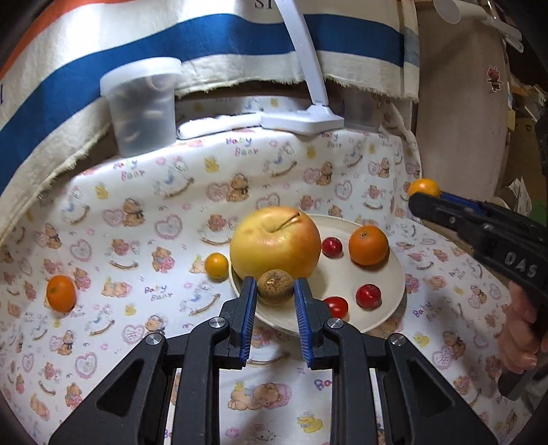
What's the distance from my viewpoint to the frosted plastic tub at x=144, y=110? Answer in millimeters.
About 165 millimetres from the camera.
Give me the direct distance from the big yellow apple at x=276, y=241 to the white desk lamp at x=301, y=120. Answer in millimeters.
~154 millimetres
the depth at the small brown fruit at x=276, y=286? Answer in millimeters.
119 millimetres, roughly.
Quick sanity check: the small yellow-orange fruit at x=216, y=265 more than 90 millimetres out from the camera? True or false?
true
